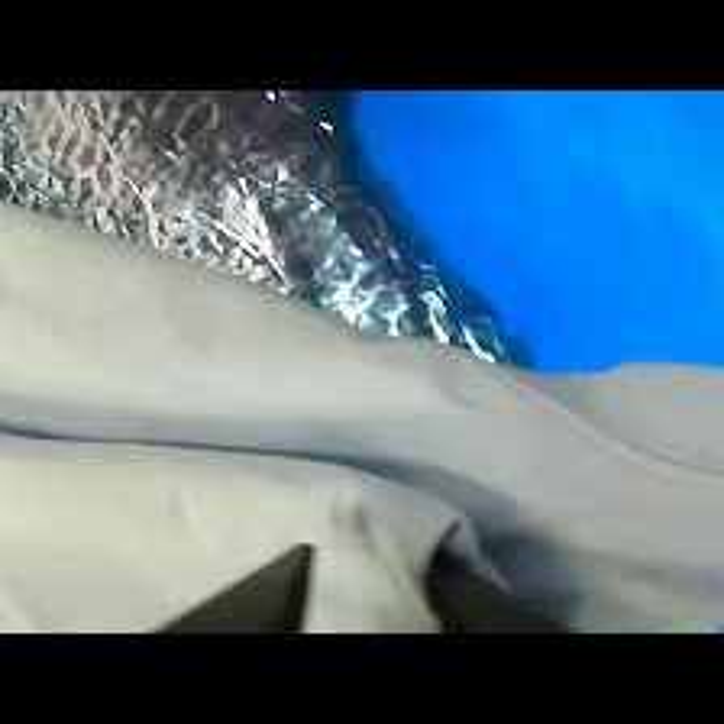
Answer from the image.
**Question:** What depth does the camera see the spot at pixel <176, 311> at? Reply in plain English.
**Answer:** Close to 9.0 in.

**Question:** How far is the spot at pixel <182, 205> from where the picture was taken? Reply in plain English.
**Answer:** That's 9.2 in.

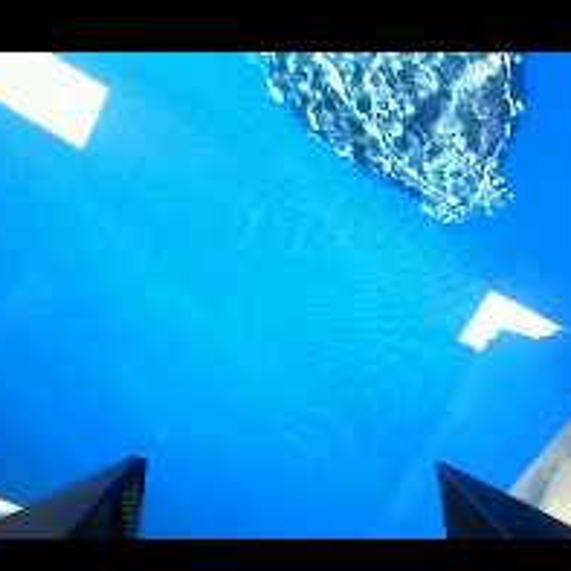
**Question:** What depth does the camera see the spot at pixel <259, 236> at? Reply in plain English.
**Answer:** Close to 13.1 in.

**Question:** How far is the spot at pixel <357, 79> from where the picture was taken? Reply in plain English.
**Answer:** That's 12.1 in.

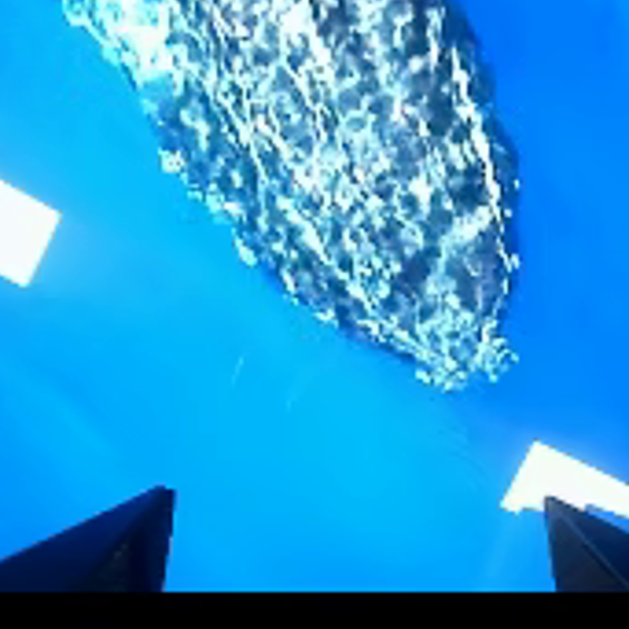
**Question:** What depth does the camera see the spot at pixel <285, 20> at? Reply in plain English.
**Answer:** Close to 12.2 in.

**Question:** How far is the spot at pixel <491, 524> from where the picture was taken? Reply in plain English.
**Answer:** That's 14.9 in.

